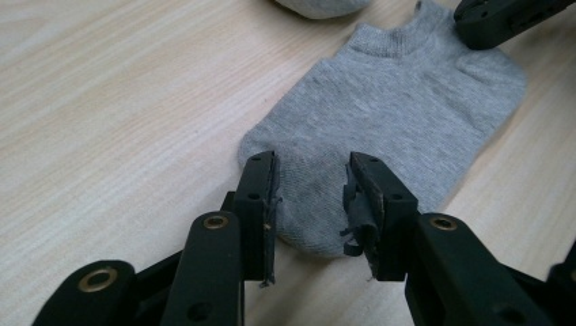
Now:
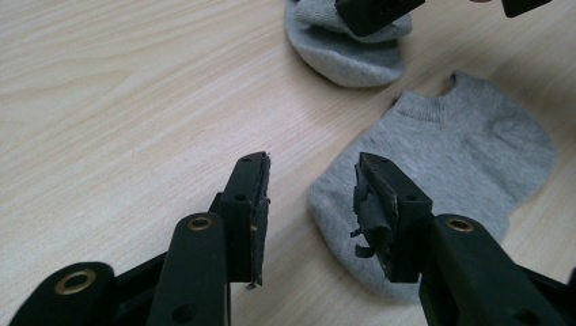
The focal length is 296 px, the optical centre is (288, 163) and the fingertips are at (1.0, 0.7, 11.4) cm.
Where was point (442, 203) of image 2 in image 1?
[393, 143]
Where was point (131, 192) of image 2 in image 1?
[49, 153]
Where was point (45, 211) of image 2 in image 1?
out of view
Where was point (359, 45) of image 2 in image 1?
out of view
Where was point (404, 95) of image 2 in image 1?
[359, 28]
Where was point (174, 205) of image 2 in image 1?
[100, 164]
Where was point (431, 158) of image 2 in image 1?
[384, 97]
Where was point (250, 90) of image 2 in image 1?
[190, 34]
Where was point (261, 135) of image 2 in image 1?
[200, 83]
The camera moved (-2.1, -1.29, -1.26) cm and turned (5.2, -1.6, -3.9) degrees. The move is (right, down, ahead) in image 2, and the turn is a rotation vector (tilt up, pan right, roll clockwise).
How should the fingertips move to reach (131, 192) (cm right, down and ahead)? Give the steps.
In image 1: (49, 153)
Lens distortion: small
Corrected for the turn = (49, 153) rotated by (-5.2, 1.6, 3.9) degrees = (63, 164)
Disparity in x = 63 - 131 = -68 px
Pixels from centre = 63 - 288 = -225 px
Depth = (focal length * move right - pixels from centre * move ahead) / disparity = (296 * (-2.1) - (-225) * (-1.26)) / (-68) = (-621.6 - 283.5) / (-68) = -905.1 / (-68) = 13.3 cm
Right of the camera = (x - centre x) * depth / focal length = (131 - 288) * 13.3 / 296 = -7.1 cm
Down from the camera = (y - centre y) * depth / focal length = (192 - 163) * 13.3 / 296 = 1.3 cm
From the fingertips = (right, down, depth) - fingertips = (-7.1, 1.3, 13.3) - (1.0, 0.7, 11.4) = (-8.1, 0.6, 1.9) cm
If I closed now, would that point be between the fingertips? no
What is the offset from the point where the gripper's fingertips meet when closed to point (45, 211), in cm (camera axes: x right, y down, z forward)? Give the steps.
In image 1: out of view, so can't triangulate
Estimated depth ≈ 12.3 cm
Right of the camera = (x - centre x) * depth / focal length = (45 - 288) * 12.3 / 296 = -10.1 cm
Down from the camera = (y - centre y) * depth / focal length = (211 - 163) * 12.3 / 296 = 2.0 cm
From the fingertips = (right, down, depth) - fingertips = (-10.1, 2.0, 12.3) - (1.0, 0.7, 11.4) = (-11.1, 1.3, 0.9) cm
If I closed now, would that point be between the fingertips? no
